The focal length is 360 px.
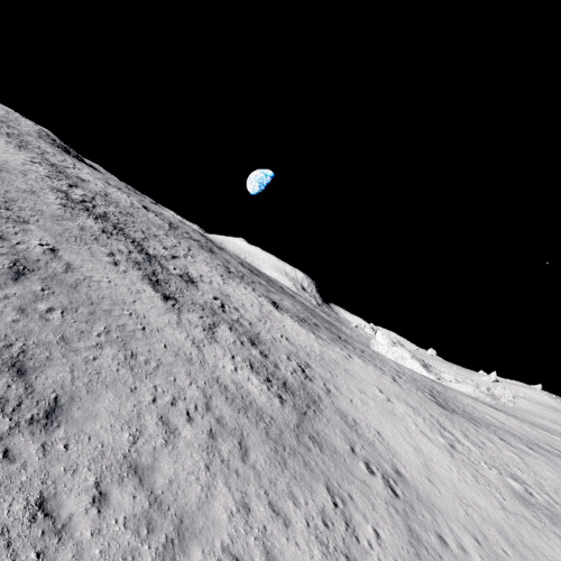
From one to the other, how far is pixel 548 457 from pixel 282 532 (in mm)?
32447

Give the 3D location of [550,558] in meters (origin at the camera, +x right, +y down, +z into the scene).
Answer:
(11.72, 12.09, 15.74)

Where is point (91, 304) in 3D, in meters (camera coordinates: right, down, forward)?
(-7.79, 1.01, 14.72)

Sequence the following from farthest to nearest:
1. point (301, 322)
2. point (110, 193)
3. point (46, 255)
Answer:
point (110, 193) > point (301, 322) > point (46, 255)

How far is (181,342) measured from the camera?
16321mm

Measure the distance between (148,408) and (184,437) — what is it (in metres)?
1.40

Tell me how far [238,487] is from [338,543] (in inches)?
130

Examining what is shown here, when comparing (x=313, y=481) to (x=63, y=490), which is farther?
(x=313, y=481)

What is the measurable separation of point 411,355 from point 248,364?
5818cm

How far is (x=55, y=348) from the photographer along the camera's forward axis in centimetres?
1097

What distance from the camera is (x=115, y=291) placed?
56.9ft

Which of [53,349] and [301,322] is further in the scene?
[301,322]

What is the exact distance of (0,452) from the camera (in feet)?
23.6

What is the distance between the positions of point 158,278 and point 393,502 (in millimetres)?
17725

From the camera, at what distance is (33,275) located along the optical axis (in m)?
14.1

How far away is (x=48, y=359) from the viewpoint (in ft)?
34.0

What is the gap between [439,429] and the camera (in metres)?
25.2

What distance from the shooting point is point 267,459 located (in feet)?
39.3

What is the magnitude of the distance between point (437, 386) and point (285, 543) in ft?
136

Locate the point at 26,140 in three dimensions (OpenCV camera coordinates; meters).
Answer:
(-36.78, -20.14, 51.55)

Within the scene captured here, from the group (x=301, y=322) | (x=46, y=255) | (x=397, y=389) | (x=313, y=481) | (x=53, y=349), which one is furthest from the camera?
(x=301, y=322)

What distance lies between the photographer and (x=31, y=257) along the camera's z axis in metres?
15.4

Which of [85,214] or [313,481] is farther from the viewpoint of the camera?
[85,214]
